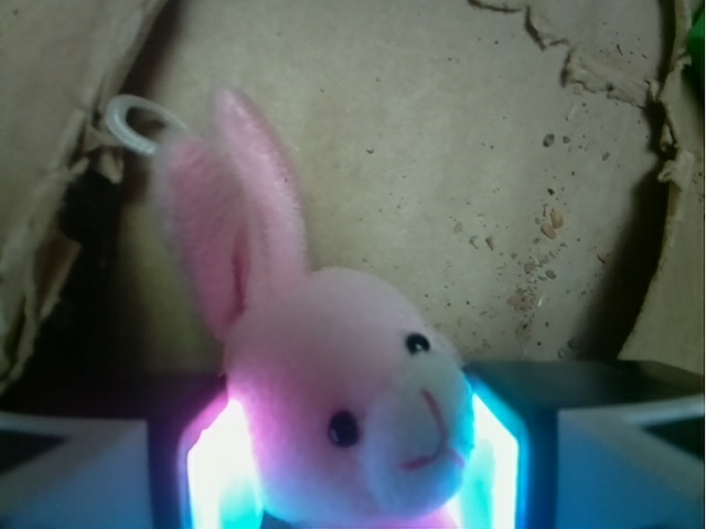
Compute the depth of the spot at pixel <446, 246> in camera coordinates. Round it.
about 7 centimeters
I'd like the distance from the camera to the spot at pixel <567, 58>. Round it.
about 7 centimeters
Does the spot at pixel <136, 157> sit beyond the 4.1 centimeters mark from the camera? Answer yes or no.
yes
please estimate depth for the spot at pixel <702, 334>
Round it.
about 8 centimeters
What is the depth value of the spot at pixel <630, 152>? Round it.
about 8 centimeters
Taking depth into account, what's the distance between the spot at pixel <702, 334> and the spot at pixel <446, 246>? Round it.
about 7 centimeters
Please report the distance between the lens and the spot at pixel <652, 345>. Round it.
about 8 centimeters
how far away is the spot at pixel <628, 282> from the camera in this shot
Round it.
about 8 centimeters
